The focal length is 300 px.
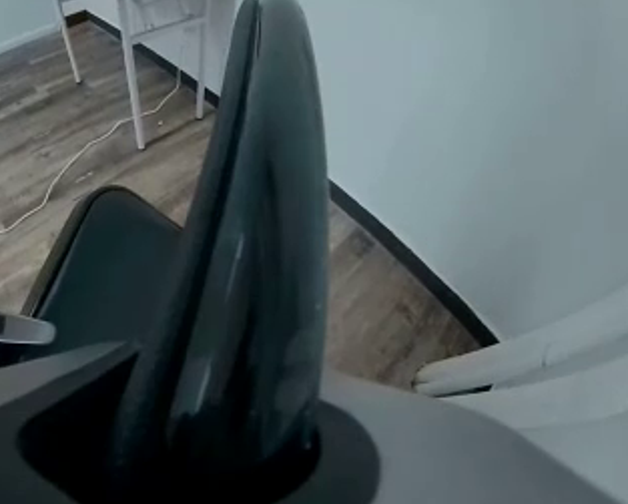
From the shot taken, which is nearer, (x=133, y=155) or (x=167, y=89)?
(x=133, y=155)

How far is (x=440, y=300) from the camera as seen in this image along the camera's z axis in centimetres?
130.6

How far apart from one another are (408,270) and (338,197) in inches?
15.92

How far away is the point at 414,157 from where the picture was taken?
102.7 centimetres

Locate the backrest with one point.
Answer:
[247,272]

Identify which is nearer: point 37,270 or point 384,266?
point 37,270

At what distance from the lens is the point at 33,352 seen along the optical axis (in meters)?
0.23

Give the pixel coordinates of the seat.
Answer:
[97,260]

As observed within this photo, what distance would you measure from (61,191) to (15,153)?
1.345 feet

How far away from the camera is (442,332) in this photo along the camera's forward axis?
49.39 inches

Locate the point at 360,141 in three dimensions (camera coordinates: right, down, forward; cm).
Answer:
(17.9, -38.2, 109.5)

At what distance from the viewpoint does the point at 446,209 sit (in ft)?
3.55

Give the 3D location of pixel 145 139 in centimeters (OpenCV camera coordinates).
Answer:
(-74.1, -51.2, 117.0)

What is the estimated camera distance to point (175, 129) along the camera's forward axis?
125.2 cm

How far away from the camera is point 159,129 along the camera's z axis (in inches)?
48.09

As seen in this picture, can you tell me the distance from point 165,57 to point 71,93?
0.60m

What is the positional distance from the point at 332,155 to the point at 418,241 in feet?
1.51

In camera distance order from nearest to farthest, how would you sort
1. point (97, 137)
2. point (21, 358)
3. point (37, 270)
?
point (21, 358) → point (37, 270) → point (97, 137)

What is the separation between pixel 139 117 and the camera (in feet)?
3.25
